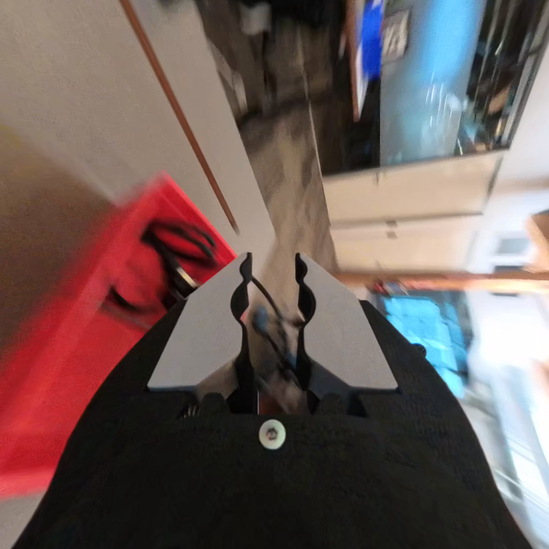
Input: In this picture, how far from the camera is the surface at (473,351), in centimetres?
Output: It's 415 centimetres away.
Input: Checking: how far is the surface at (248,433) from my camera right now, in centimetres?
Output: 5 centimetres.
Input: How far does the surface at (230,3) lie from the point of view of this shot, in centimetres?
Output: About 164 centimetres.
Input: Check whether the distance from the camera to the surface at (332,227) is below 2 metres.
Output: Nope.
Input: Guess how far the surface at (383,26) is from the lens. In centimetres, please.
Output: It's 173 centimetres away.
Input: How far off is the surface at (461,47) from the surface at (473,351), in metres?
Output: It comes to 4.47 metres.
